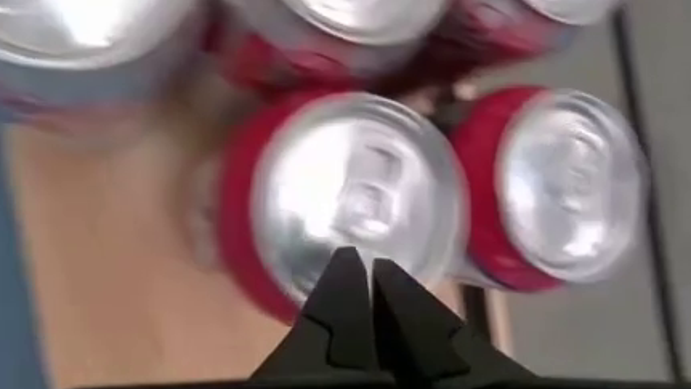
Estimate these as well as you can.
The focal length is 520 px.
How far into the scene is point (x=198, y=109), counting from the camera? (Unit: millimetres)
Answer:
It's roughly 238 millimetres from the lens.
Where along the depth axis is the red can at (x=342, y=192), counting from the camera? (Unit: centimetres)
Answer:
Around 12.8 centimetres.
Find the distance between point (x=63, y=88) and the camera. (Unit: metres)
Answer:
Roughly 0.106 metres.
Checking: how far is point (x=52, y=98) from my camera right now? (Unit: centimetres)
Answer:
Roughly 10.7 centimetres.
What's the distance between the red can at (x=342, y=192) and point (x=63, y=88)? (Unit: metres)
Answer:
0.066 metres
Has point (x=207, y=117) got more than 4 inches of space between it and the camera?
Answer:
Yes
